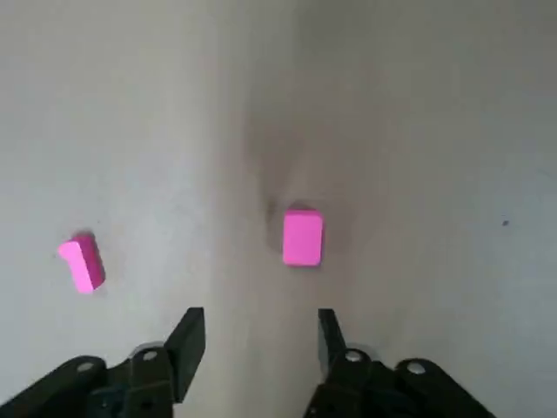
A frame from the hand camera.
Q: How much distance lies between the pink block located at (302,236) and pixel (453,148), point to point? No need to be exact. Answer in a sentence.
A: The straight-line distance between the pink block located at (302,236) and pixel (453,148) is 0.11 m.
Q: Is pixel (453,148) more distant from the camera than 0.1 m?
A: Yes.
Q: depth check: pixel (453,290) beyond pixel (472,34)?
A: Yes.
Q: What distance separates the pink block located at (302,236) from the camera? No need to be exact. Answer in a sentence.
A: The photo places the pink block located at (302,236) at a depth of 0.21 m.
Q: Is distance camera to pixel (67,207) smaller than 0.6 m?
A: Yes.
Q: Pixel (454,148) is how far from the camera? No need to be exact. Answer in a sentence.
A: From where the picture was taken, pixel (454,148) is about 0.20 m away.
Q: Distance, pixel (453,290) to pixel (454,148)? No need to be exact. Answer in a sentence.
A: Pixel (454,148) lies at a distance from pixel (453,290) of about 0.10 m.
